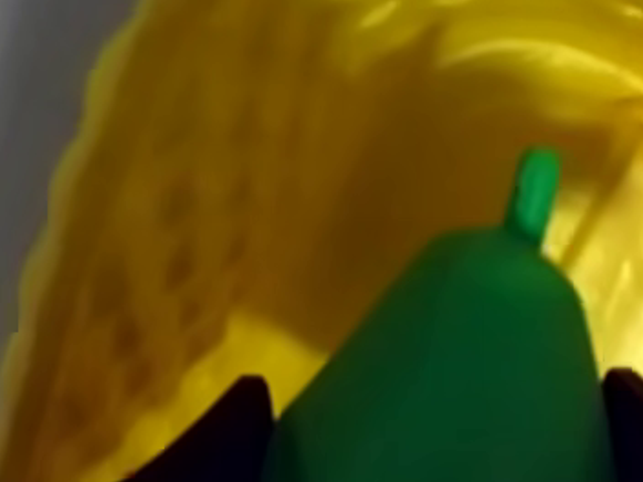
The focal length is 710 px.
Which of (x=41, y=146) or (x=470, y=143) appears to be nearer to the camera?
(x=470, y=143)

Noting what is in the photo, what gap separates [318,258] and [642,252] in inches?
3.68

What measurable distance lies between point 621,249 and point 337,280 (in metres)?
0.083

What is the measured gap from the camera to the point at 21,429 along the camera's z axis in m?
0.238

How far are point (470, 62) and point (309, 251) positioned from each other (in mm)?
68

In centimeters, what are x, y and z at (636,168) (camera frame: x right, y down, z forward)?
(8.8, -2.1, 18.5)

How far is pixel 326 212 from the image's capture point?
195mm

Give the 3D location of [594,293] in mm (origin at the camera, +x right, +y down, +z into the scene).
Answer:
(78, 15, 193)

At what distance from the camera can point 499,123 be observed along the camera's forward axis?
7.38 inches

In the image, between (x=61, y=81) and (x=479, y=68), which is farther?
(x=61, y=81)

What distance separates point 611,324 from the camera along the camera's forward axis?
0.194m

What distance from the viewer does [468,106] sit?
187 millimetres

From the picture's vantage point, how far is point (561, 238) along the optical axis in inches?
7.50

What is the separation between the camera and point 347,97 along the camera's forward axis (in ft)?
0.589

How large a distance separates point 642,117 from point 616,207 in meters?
0.027

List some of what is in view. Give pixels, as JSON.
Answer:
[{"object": "glossy green toy pear", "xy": [444, 426]}]

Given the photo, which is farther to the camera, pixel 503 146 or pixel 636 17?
pixel 503 146

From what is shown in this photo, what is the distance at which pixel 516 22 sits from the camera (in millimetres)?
171
